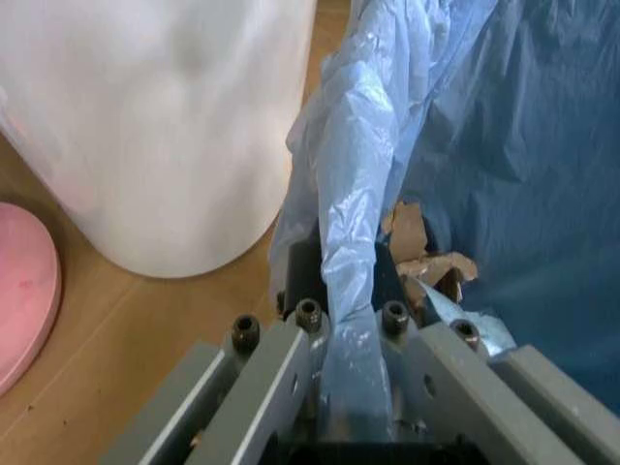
Prompt: Tell which is farther away: the point at <92, 204> or the crinkly light blue bag at <505, 144>.
Response: the point at <92, 204>

Prompt: Need the closer of the point at <81, 214> and the point at <164, 184> to the camera.
Response: the point at <164, 184>

Prompt: Order the point at <71, 165> and the point at <327, 100> by distance to the camera: which is closest?
Response: the point at <327, 100>

Prompt: In this picture, how far from the camera is the point at <48, 49> in cm?
Response: 20.5 cm

Prompt: distance from camera to the point at <232, 21> in cm?
Response: 22.7 cm

Prompt: How far does the crinkly light blue bag at <505, 144> sit from the point at <327, 100> in cm?
Response: 14.6 cm

